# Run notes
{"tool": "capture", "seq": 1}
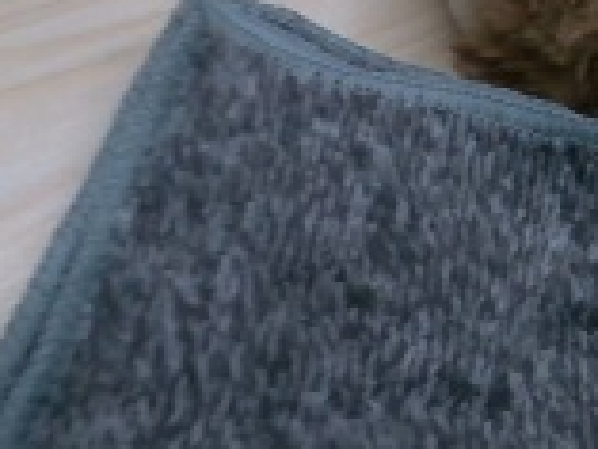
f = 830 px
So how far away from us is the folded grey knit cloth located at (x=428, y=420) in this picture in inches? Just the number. 5.4
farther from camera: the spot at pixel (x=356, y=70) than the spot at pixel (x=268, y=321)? yes
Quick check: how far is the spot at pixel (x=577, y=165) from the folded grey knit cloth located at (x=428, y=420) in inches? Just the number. 2.8
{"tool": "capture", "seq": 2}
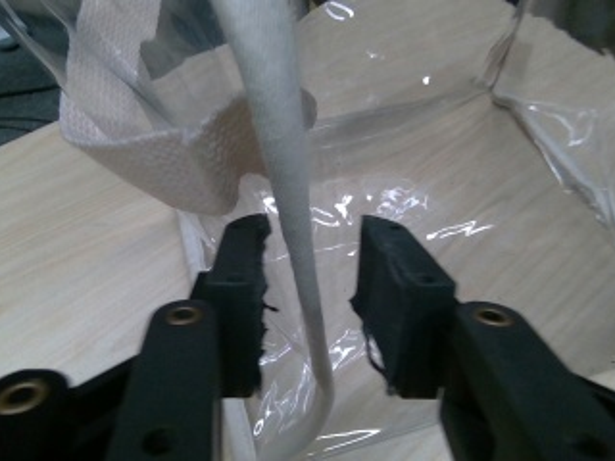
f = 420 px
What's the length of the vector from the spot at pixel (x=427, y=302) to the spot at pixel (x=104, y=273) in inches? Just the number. 8.0
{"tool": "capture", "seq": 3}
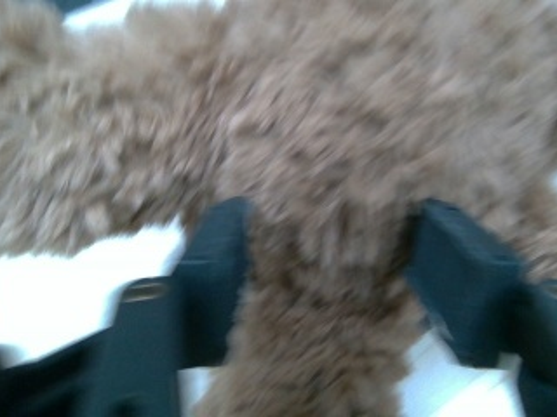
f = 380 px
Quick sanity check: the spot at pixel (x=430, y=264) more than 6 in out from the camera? no
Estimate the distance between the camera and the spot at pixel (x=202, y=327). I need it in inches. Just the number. 3.0
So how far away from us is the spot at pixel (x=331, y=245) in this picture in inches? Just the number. 4.1
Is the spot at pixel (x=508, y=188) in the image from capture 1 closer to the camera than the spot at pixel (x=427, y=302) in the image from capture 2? no
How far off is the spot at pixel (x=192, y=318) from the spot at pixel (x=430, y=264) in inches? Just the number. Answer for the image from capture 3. 2.2
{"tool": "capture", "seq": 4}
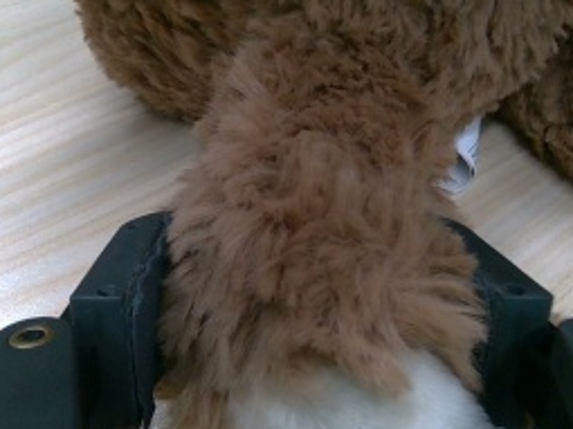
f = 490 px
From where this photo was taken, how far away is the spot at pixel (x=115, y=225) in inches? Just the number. 5.4
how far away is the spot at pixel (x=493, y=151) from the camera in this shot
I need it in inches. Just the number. 6.6
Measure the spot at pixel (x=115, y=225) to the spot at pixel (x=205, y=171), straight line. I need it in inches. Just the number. 2.6
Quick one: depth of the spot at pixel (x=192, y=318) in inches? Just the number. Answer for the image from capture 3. 3.0
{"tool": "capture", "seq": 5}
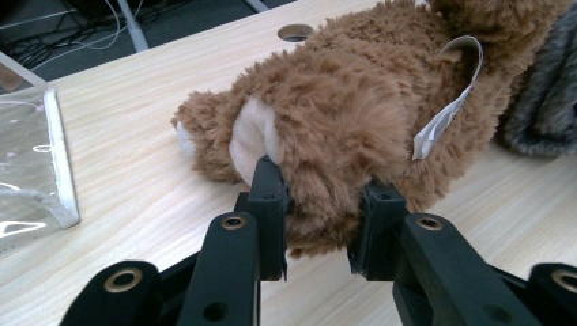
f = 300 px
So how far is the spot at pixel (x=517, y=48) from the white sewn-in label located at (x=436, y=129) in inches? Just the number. 2.7
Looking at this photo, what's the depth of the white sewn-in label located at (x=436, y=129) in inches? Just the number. 4.8
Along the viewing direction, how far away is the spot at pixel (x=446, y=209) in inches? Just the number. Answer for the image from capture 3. 3.6
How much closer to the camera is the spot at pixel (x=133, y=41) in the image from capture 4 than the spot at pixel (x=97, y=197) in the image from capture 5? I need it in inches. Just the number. 3.9
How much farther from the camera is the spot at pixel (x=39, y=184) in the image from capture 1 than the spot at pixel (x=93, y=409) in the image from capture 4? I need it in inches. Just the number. 3.9
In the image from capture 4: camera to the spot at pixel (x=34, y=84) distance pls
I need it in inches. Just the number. 6.8
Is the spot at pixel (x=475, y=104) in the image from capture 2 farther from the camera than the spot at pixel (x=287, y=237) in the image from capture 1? yes
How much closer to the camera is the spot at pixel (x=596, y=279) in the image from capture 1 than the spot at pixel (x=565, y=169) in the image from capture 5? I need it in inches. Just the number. 2.6
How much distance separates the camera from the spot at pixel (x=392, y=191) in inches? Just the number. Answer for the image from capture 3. 4.0
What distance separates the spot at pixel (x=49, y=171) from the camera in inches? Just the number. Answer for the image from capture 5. 9.8
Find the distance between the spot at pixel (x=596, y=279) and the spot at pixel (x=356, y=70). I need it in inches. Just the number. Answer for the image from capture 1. 2.6
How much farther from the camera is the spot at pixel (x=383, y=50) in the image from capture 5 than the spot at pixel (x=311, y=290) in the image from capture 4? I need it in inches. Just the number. 2.3
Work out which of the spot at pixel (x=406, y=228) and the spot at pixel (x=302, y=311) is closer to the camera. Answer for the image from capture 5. spot at pixel (x=406, y=228)
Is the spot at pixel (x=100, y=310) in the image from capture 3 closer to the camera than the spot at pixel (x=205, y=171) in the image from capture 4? no
